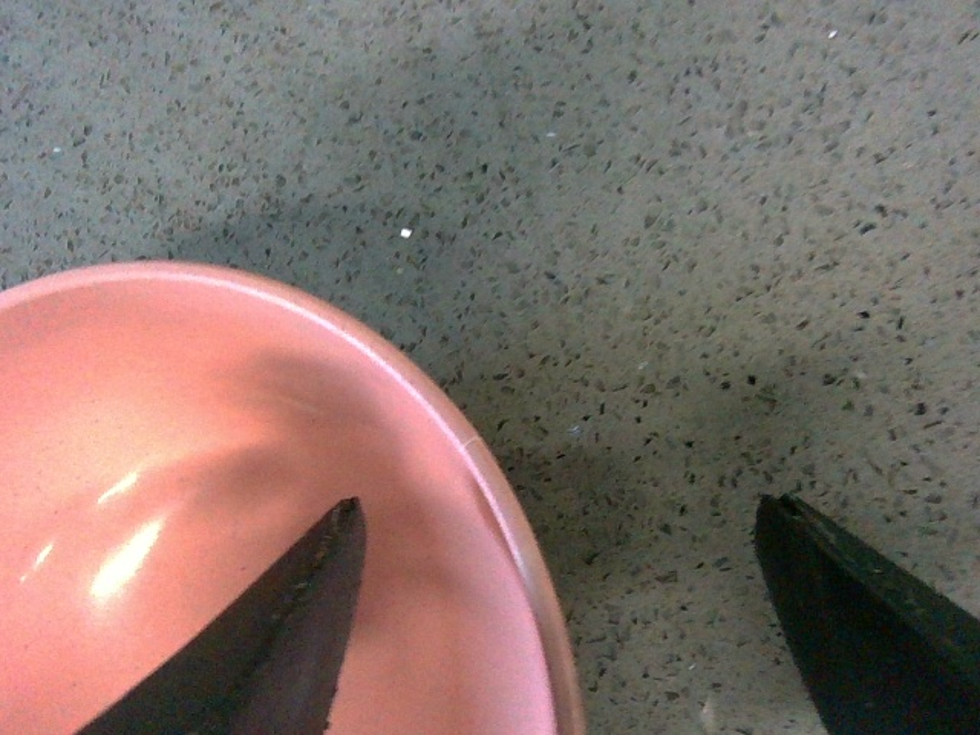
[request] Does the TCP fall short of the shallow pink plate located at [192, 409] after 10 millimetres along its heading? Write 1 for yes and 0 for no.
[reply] 1
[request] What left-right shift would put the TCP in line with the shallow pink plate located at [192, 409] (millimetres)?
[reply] 70 millimetres left
